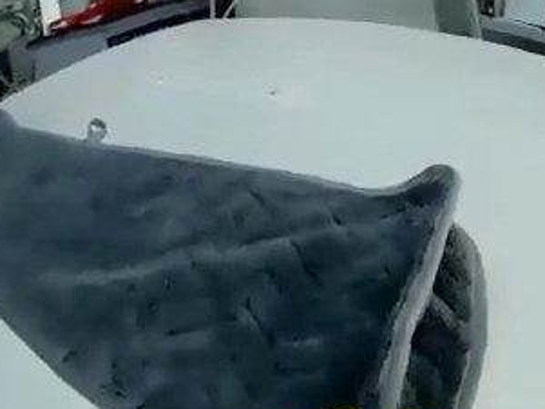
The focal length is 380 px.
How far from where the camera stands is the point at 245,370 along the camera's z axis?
0.418 ft

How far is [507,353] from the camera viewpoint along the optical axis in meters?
0.131

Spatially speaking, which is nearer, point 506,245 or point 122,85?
point 506,245

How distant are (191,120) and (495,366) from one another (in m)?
0.337

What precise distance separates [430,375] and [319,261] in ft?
0.208

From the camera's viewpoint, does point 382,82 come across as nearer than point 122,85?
Yes

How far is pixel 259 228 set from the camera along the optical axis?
179 millimetres

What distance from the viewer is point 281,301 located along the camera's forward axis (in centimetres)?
14.6

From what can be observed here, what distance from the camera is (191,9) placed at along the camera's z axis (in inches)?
88.73

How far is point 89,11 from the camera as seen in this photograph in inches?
76.61

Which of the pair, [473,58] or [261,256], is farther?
[473,58]

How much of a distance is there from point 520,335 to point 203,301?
0.141 metres

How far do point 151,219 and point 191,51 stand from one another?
0.562 meters

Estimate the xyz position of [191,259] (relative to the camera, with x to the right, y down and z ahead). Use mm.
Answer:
(-38, 24, 171)

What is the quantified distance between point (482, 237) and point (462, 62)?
1.446 feet

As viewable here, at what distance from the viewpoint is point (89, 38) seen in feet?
6.463

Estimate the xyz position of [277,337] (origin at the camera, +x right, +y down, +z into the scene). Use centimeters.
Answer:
(0.0, 4.9, 13.5)

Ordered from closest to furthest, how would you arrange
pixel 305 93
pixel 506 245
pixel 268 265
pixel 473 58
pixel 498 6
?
pixel 268 265 < pixel 506 245 < pixel 305 93 < pixel 473 58 < pixel 498 6

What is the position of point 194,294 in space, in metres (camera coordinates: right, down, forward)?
(-0.034, 0.037, 0.156)

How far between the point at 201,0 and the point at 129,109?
2237 millimetres

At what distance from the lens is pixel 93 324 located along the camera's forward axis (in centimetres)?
15.3

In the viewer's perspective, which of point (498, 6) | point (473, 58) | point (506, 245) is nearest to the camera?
point (506, 245)

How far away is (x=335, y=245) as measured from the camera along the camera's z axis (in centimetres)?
15.8
